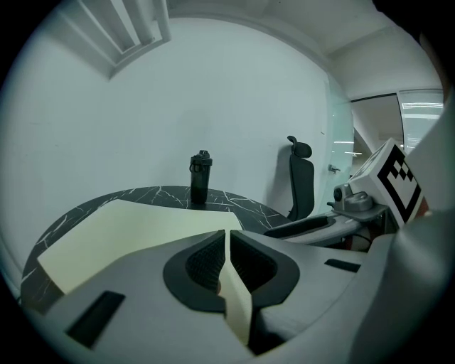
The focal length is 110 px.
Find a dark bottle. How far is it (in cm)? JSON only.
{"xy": [199, 177], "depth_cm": 38.2}
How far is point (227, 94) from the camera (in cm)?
71.2
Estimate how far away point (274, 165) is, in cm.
94.2
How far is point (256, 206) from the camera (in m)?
0.47
